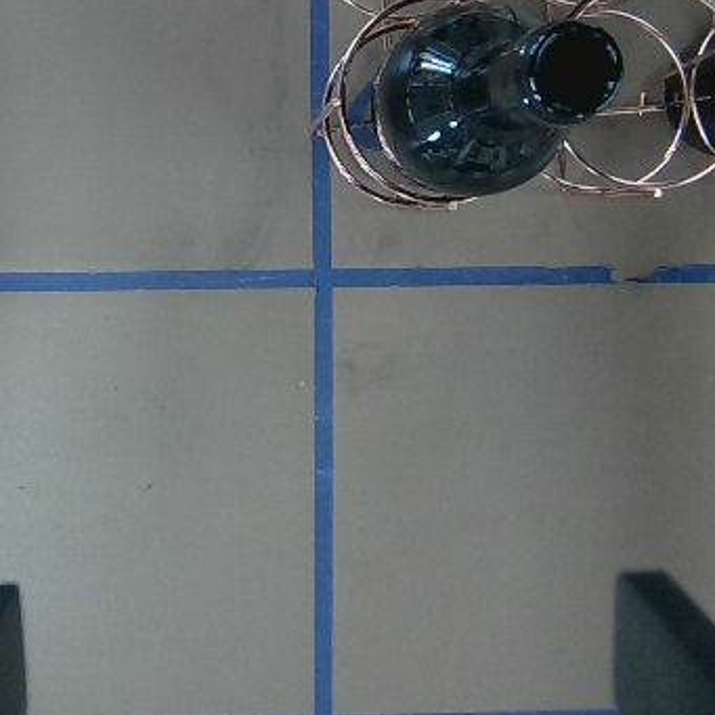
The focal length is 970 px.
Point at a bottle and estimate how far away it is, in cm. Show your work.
Pixel: (479, 95)
Edge pixels: (423, 21), (554, 151)
Span in pixels = sqrt((554 - 423)^2 + (151 - 21)^2) = 185 px
True span: about 6.6 cm
Depth = focal length * true span / span in pixels = 970 * 6.6 / 185 = 34.6 cm
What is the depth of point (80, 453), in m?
0.51
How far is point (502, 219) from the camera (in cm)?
51.6
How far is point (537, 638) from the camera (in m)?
0.52
